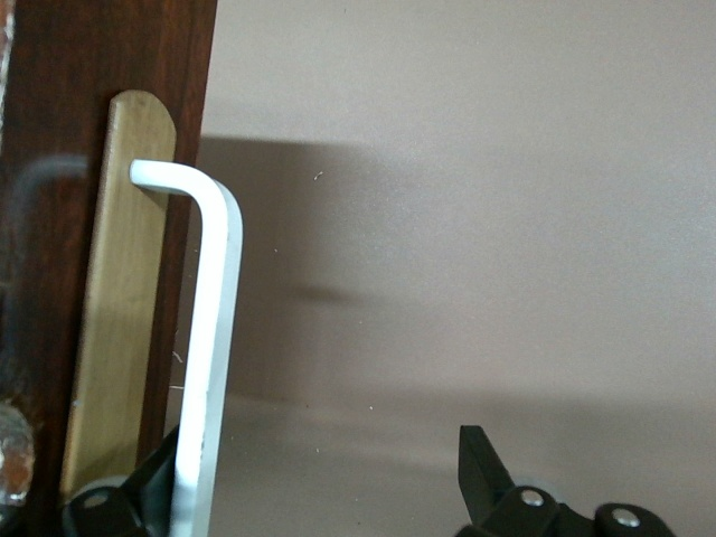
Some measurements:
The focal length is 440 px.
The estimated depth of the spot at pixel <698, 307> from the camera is 24.6 centimeters.
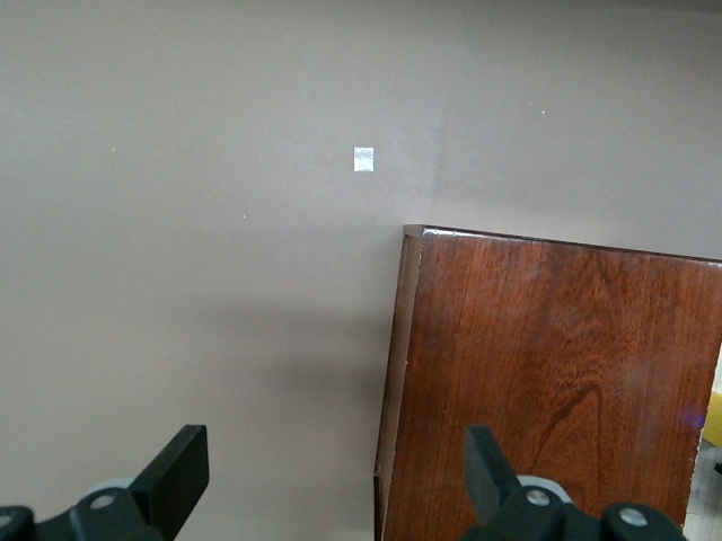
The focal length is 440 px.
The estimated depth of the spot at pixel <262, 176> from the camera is 54.6 centimeters.
